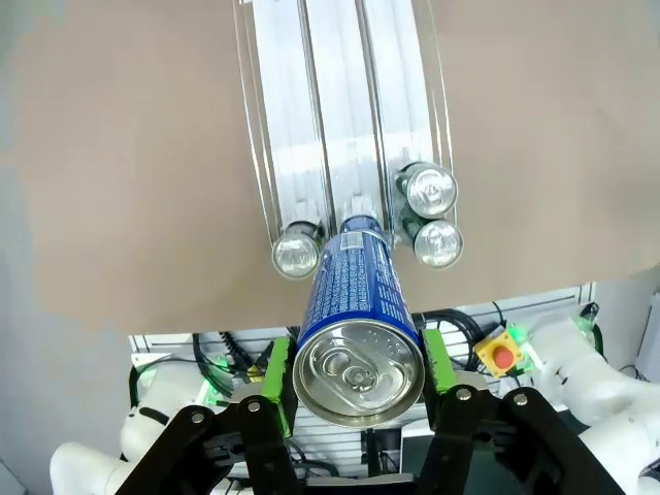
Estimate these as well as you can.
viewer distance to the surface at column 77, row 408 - 1.795 m
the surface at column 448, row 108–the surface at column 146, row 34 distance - 0.453 m
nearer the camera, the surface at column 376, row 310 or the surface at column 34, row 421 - the surface at column 376, row 310
